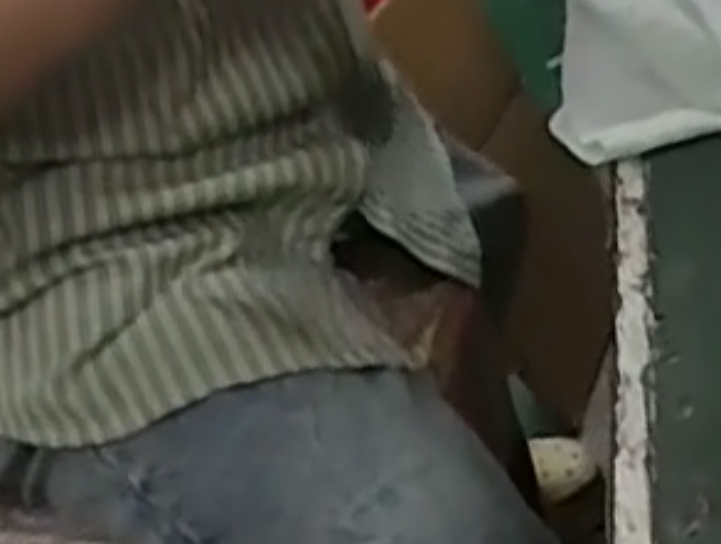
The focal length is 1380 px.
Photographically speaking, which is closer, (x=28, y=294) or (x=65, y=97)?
(x=65, y=97)

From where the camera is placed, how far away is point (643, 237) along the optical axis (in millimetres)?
407

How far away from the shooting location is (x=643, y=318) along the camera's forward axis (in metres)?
0.379

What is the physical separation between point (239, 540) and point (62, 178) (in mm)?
172

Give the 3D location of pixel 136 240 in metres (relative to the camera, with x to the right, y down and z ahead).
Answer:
(-0.098, -0.014, 0.616)

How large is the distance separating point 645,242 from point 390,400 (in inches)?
7.90

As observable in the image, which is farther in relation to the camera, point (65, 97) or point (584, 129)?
point (65, 97)

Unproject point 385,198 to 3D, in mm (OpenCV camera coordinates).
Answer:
(15, -44, 826)

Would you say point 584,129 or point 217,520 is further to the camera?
point 217,520

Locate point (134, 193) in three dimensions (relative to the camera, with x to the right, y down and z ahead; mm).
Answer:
(-98, -35, 612)

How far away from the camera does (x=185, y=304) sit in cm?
61.4

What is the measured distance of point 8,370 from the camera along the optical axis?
632mm

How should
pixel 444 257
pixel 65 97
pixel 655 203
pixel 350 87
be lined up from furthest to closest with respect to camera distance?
pixel 444 257 → pixel 350 87 → pixel 65 97 → pixel 655 203

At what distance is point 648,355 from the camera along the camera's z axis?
36.5 cm

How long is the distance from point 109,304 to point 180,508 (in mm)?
99

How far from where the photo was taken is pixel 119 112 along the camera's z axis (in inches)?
22.33

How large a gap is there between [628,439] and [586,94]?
0.145 metres

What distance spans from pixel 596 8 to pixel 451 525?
0.211m

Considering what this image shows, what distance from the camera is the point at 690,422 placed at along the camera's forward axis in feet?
1.118

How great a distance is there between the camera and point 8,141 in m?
0.562

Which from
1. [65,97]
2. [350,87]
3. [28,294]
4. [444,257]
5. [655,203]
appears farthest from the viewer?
[444,257]

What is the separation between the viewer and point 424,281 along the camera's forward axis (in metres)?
0.823

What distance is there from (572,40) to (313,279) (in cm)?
24.8
